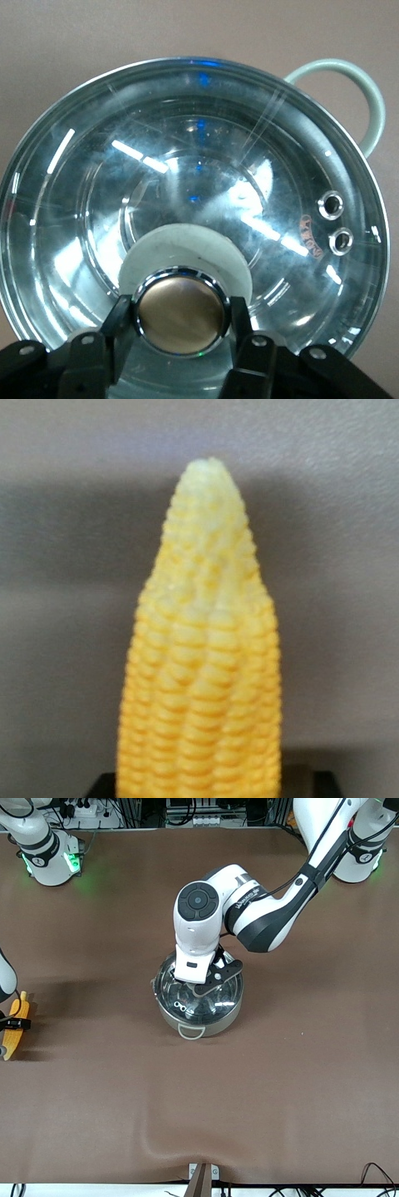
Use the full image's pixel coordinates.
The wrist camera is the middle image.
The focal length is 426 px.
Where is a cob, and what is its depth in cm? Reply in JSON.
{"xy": [200, 694], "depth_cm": 10.2}
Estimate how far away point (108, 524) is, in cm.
12.5
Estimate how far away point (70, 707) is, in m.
0.143
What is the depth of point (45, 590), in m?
0.131
